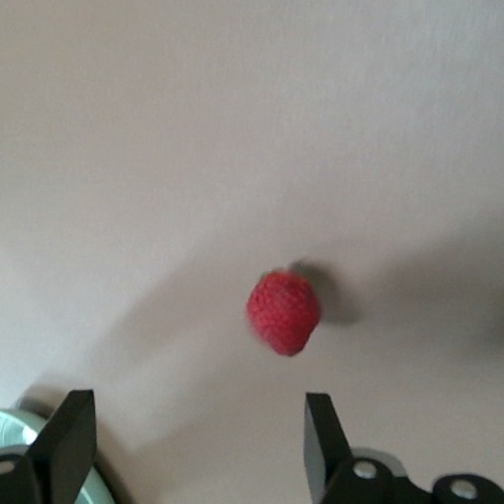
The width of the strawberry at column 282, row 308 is 3.1 cm.
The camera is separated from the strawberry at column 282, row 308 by 22.0 cm.
